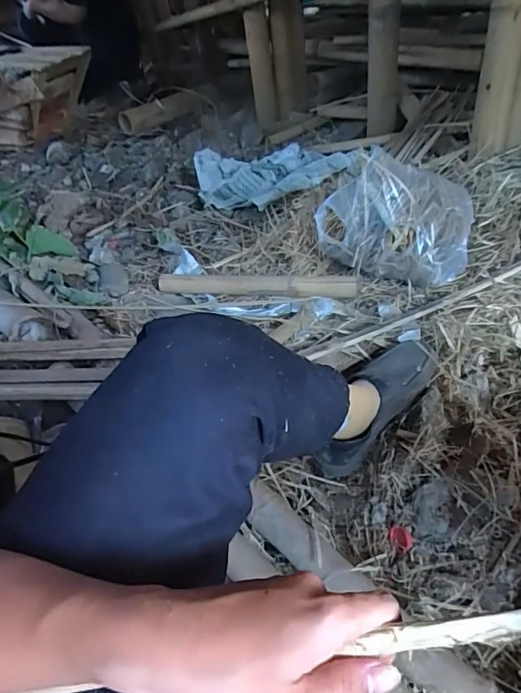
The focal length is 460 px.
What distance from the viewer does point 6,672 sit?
23.9 centimetres

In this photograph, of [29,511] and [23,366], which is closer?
[29,511]

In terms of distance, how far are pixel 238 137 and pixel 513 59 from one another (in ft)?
3.127

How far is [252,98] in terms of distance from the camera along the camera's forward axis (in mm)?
2039

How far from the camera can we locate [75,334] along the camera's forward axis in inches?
35.39

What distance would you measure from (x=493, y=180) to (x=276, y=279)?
0.564 metres

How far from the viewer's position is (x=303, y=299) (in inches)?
37.92

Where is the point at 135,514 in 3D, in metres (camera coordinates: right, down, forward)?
(-0.080, 0.108, 0.294)

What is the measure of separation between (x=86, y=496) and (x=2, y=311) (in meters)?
0.718

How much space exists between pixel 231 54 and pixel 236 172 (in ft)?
3.862

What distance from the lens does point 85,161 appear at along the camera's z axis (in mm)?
1643

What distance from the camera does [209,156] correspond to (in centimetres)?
137.3

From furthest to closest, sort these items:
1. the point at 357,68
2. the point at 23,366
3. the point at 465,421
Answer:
the point at 357,68 → the point at 23,366 → the point at 465,421

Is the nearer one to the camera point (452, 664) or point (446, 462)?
point (452, 664)

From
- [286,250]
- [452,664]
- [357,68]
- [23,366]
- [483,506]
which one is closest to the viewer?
[452,664]

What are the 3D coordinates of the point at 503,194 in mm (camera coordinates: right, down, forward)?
(540, -338, 1017)

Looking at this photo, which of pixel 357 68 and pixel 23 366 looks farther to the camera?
pixel 357 68

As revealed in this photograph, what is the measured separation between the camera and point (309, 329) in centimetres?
84.7

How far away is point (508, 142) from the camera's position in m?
1.178

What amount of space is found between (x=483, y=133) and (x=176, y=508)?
4.037 ft

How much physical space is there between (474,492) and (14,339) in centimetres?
81.9

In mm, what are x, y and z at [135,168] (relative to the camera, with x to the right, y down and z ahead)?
(-437, -626, 1606)

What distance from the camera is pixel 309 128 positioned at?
1.681m
